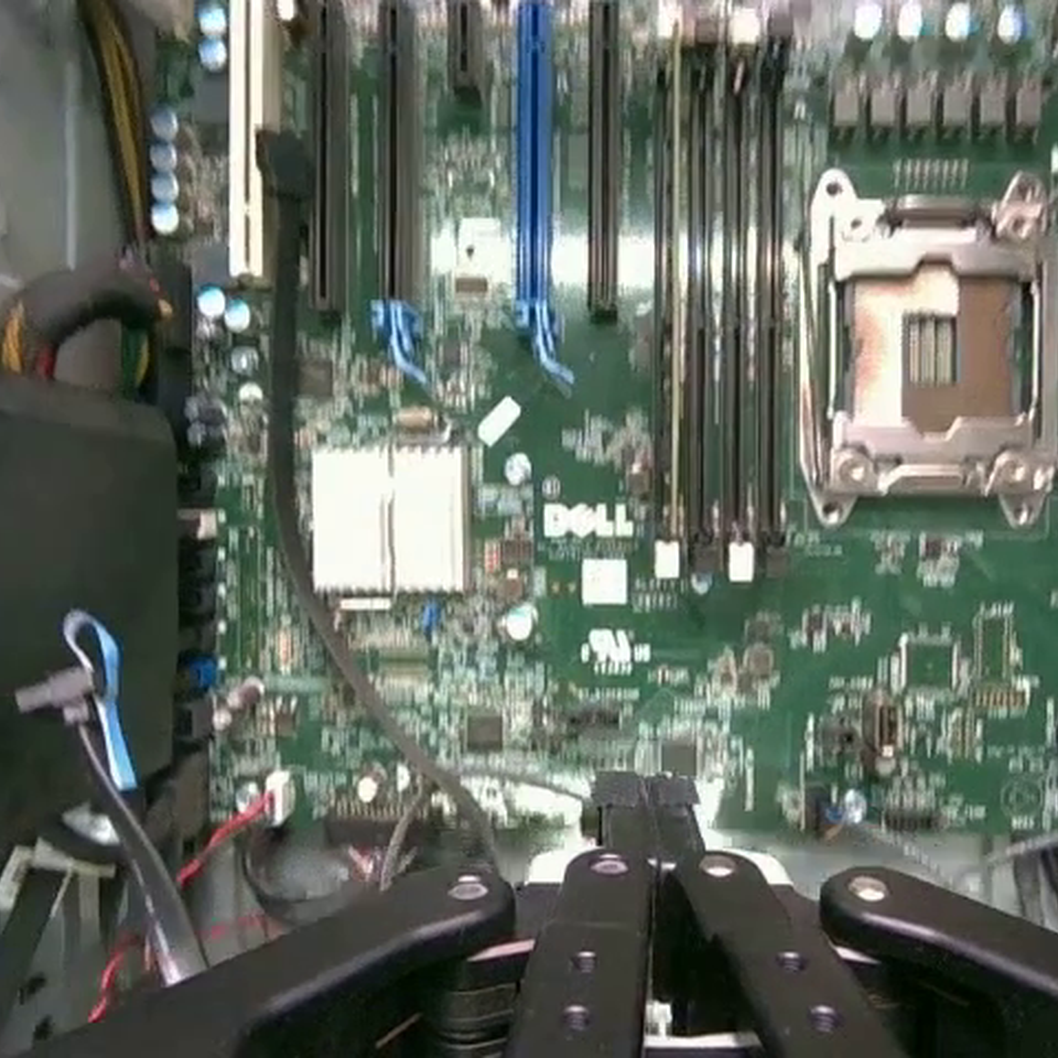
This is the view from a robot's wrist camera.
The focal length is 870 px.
**Question:** Horizontally in the camera view, the space between the heatsink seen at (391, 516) and the processor socket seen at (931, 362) lies on which side of the processor socket, left or right?
**Answer:** Left.

**Question:** To make the heatsink bump the processor socket by a sideways shove, should the shove go leftward or rightward, as the camera sees it?
**Answer:** Rightward.

**Question:** Which way should a virtual pan shift the view, right or left, so that the motherboard seen at (735, 413) drifts toward the centre?
**Answer:** Right.

